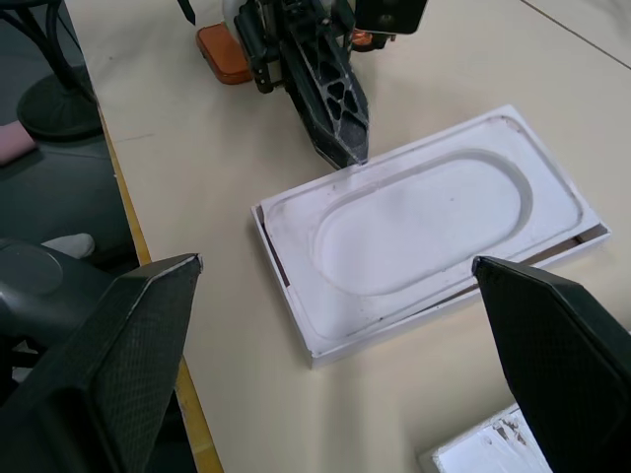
How distant is point (262,165) from point (31,331), in cm? Answer in a sentence.
Answer:
I get 24.6 centimetres.
What's nearer the camera in this picture, point (155,330) or point (152,244)? Answer in a sentence.
Answer:
Pretty sure it's point (155,330).
Please tell me the depth of point (480,195) as seen from the camera. Use cm. Tell me briefly.
Answer:
Around 21.1 centimetres.
Work out how far point (31,331) is from the camera's viewpoint. Use cm. Answer in a sentence.
Answer:
The camera is 31.7 centimetres from point (31,331).
How far is point (262,165) from where the picture was taken, in cm? Answer in a sentence.
Answer:
It's about 24.6 centimetres away.
Determine whether point (211,151) is located at a distance greater than 10 centimetres from the camera. Yes or no?
Answer:
Yes.
